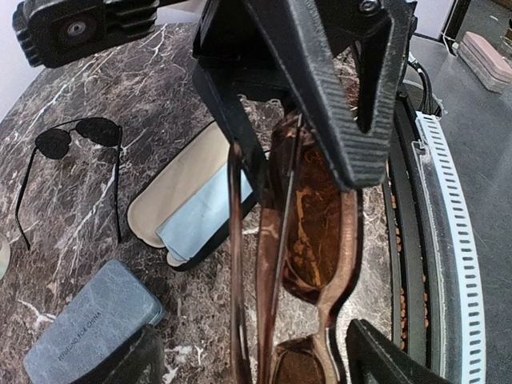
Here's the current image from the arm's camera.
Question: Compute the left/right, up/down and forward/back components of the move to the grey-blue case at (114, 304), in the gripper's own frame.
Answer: Move the gripper 11.9 centimetres to the left, 8.4 centimetres down and 8.5 centimetres forward.

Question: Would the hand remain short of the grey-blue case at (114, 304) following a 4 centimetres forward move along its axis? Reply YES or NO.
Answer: YES

